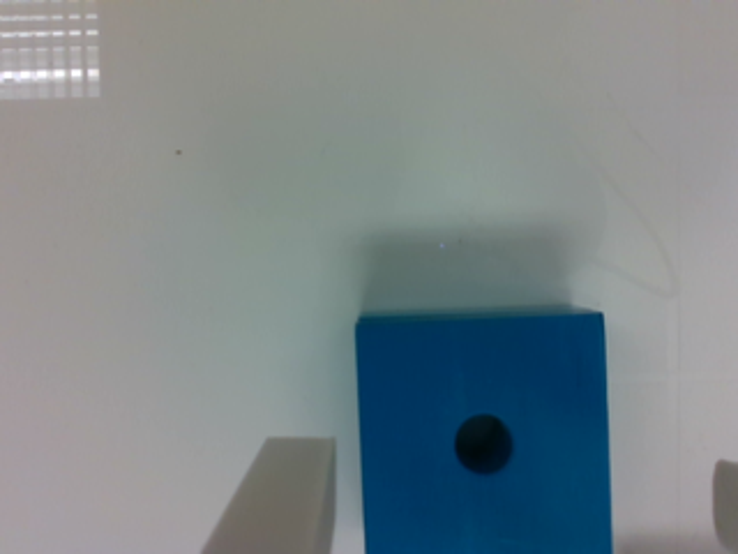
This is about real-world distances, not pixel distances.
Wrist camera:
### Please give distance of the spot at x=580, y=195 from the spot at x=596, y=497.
1.9 feet

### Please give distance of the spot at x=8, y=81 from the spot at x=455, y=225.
3.1 feet

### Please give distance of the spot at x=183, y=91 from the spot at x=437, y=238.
1.9 feet

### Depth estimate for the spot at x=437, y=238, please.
4.7 feet

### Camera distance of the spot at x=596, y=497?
4.1 feet

